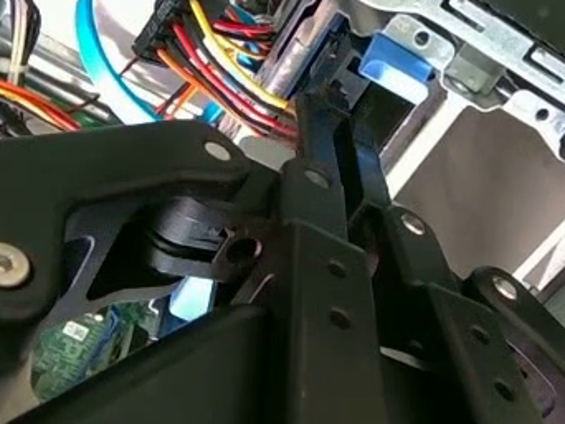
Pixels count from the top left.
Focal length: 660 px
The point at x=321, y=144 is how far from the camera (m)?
0.137 m.
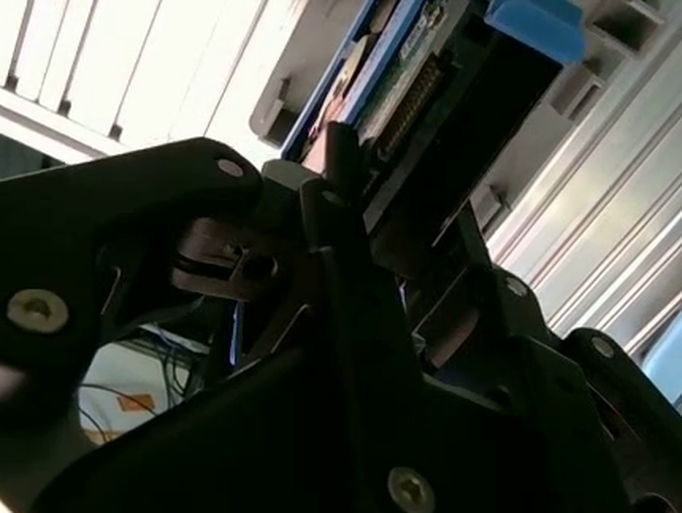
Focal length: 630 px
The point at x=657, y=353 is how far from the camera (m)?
0.524 m.
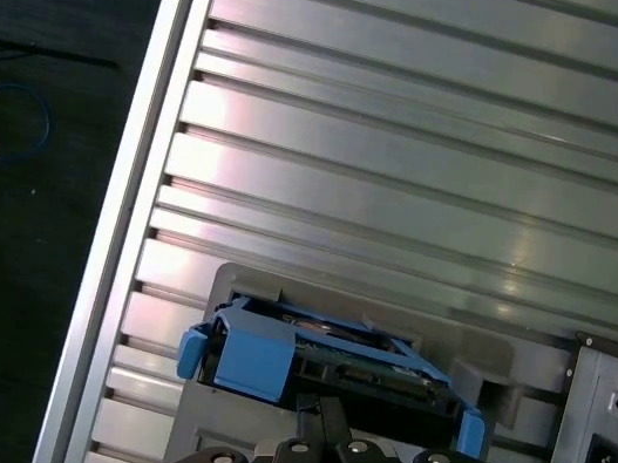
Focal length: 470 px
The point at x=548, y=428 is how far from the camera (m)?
0.334 m.
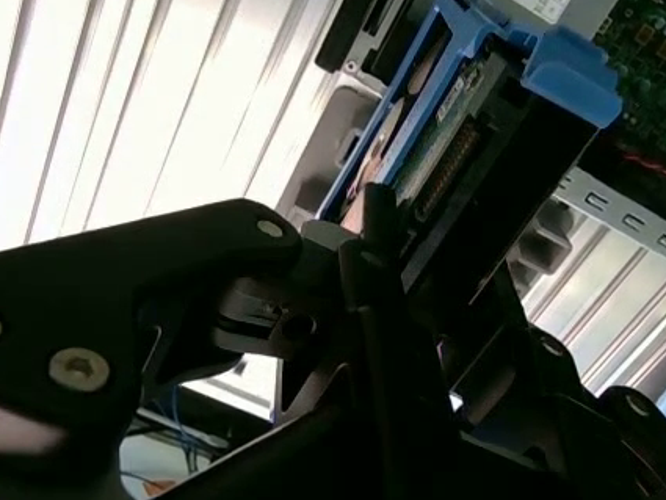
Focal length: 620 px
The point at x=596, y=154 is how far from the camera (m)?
0.293 m.
